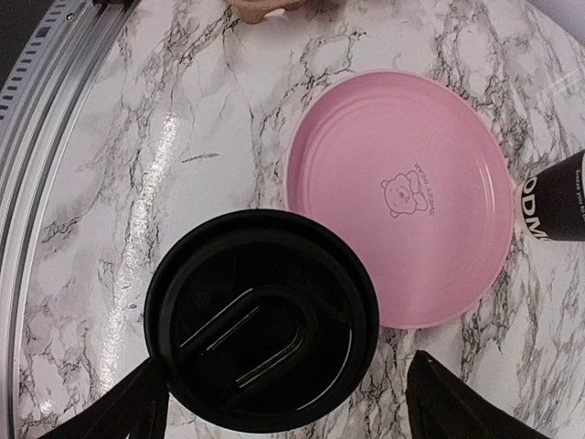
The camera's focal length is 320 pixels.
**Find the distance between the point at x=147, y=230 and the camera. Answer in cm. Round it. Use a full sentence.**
The distance between the lens and the point at x=147, y=230 is 22 centimeters.

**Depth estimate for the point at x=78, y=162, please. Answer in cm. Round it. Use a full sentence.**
In camera coordinates, the point at x=78, y=162 has a depth of 22 centimeters.

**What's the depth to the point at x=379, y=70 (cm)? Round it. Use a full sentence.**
Along the camera's viewing axis, the point at x=379, y=70 is 22 centimeters out.

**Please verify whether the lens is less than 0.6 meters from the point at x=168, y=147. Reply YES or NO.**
YES.

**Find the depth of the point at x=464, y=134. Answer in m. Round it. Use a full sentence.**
The z-distance from the camera to the point at x=464, y=134 is 0.24 meters.

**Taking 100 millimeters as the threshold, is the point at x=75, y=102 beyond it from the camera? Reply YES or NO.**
YES.

